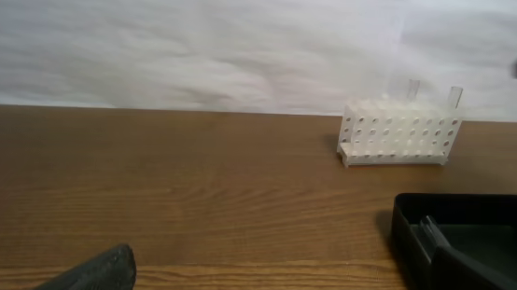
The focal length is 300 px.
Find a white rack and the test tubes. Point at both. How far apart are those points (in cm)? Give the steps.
White rack: pixel (398, 131), depth: about 46.1 cm
Test tubes: pixel (412, 89), depth: about 63.6 cm
Gap in the image plane: about 14.3 cm
Depth gap = 63.6 - 46.1 = 17.5 cm
Straight-line distance = sqrt(gap in the image plane^2 + depth gap^2) = sqrt(14.3^2 + 17.5^2) = 22.6 cm
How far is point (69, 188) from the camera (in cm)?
38.6
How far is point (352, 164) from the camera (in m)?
0.483
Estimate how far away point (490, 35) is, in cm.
58.8
